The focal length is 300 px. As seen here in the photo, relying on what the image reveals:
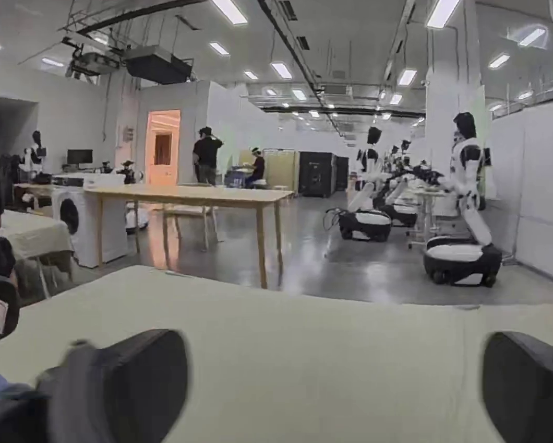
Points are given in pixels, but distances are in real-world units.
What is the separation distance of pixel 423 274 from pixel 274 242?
6.375ft

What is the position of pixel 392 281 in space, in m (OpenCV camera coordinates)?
(0.997, 0.541, 2.431)

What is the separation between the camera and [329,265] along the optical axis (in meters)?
2.934

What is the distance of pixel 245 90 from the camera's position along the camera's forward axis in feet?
28.666

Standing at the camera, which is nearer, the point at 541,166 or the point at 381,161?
the point at 541,166

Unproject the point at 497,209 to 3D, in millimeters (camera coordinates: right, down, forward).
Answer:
(2663, -103, 2893)

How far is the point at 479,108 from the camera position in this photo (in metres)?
2.785

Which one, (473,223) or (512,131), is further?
(512,131)

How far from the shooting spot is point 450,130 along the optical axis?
191.89 inches

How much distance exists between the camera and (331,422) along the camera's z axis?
0.518 m

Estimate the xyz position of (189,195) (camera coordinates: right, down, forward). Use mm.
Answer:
(-645, -181, 2142)

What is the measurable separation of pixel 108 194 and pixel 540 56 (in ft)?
32.466

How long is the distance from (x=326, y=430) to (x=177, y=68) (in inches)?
295.81

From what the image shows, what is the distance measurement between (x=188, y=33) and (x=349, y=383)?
9652 millimetres

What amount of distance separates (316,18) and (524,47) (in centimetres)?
576.3

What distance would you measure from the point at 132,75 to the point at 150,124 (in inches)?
59.24

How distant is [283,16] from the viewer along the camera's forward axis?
6586 millimetres

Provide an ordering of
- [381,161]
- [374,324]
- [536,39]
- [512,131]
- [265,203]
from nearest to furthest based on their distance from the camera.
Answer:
[374,324]
[265,203]
[512,131]
[381,161]
[536,39]

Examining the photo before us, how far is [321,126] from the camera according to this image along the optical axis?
28.726 feet

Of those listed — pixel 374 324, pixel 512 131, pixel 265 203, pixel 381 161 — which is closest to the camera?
pixel 374 324

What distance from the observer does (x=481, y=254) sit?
2034 mm

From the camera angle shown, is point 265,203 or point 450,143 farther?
point 450,143

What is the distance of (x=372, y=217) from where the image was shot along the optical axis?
145.97 inches
